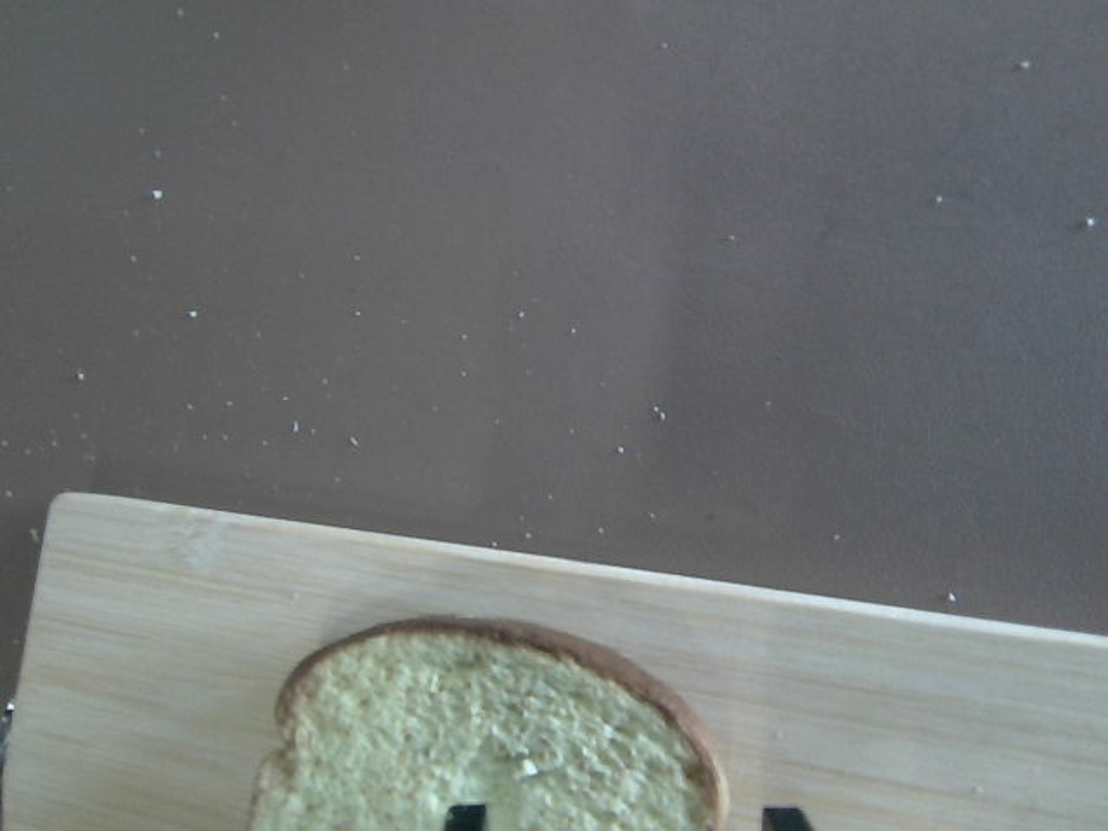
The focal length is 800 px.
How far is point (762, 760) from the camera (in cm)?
18.4
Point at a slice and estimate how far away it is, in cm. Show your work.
Location: (421, 717)
Endpoints: (279, 724), (698, 724)
Apparent size = 698 - 279 = 419 px
Real size ≈ 9.7 cm
Distance from the camera = focal length · real size / apparent size = 800 · 9.7 / 419 = 18.5 cm
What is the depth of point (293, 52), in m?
0.252
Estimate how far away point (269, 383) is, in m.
0.240
